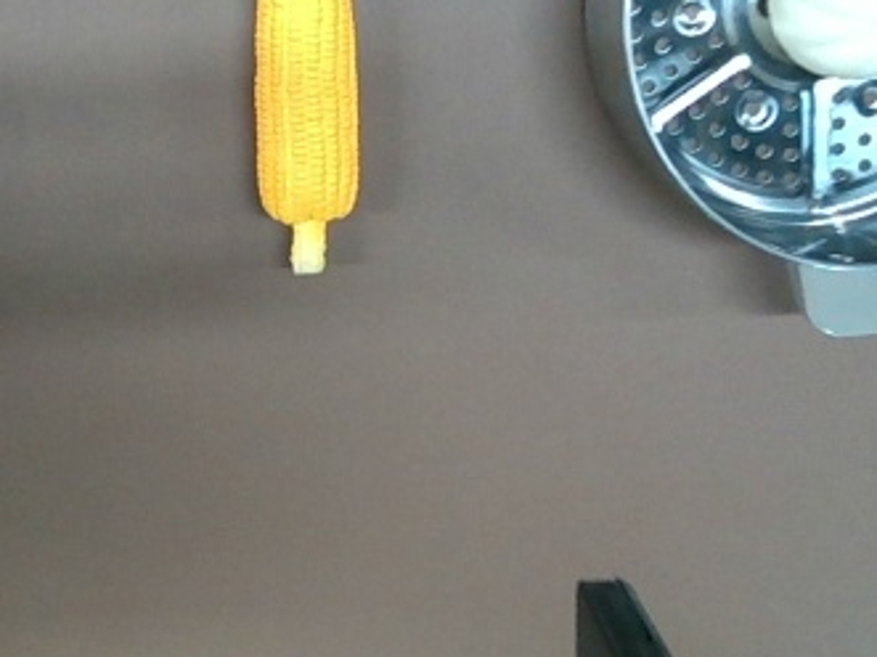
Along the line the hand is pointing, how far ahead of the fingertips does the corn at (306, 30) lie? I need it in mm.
337 mm.
